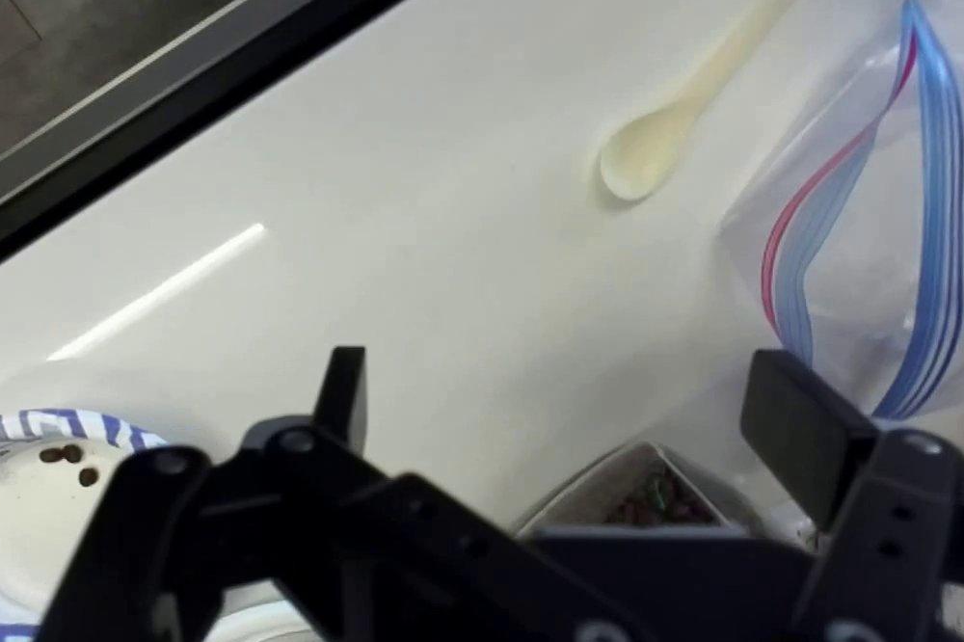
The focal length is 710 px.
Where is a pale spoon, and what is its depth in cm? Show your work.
Pixel: (689, 105)
Edge pixels: (607, 189), (791, 6)
Apparent size = sqrt((791 - 607)^2 + (189 - 6)^2) = 260 px
Real size: about 12.5 cm
Distance = focal length * real size / apparent size = 710 * 12.5 / 260 = 34.1 cm
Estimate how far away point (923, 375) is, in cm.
31.3
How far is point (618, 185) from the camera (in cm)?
34.7
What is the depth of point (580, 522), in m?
0.328
